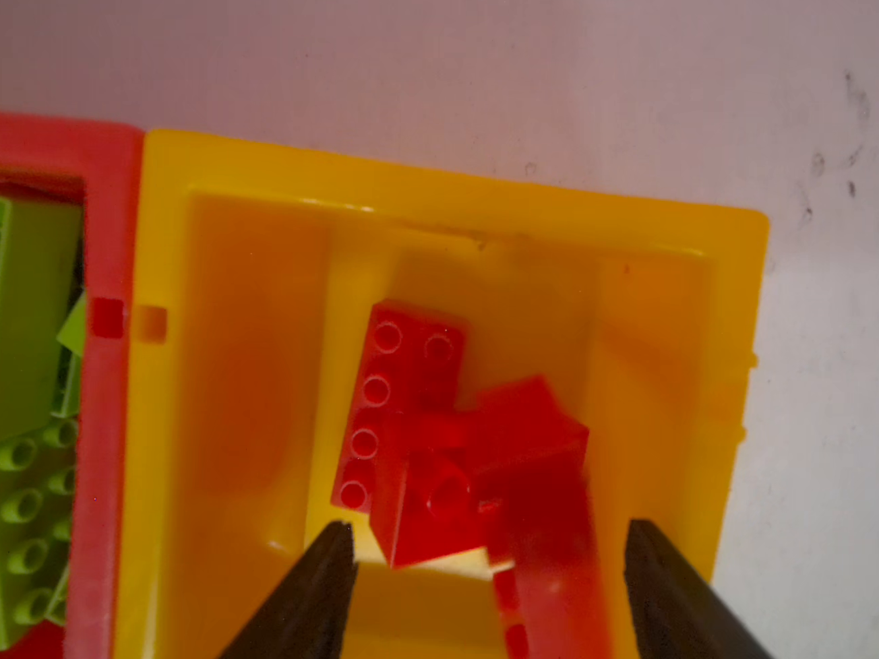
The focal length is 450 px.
The yellow bin at x=730, y=376 is the target; the vertical direction the blurred red brick at x=551, y=558 needs to travel in the image is up.
For the blurred red brick at x=551, y=558 to get to the red bricks at x=402, y=389, it must be dragged across the image to the left.
The side of the image the red bricks at x=402, y=389 must move toward to reach the yellow bin at x=730, y=376 is the right.
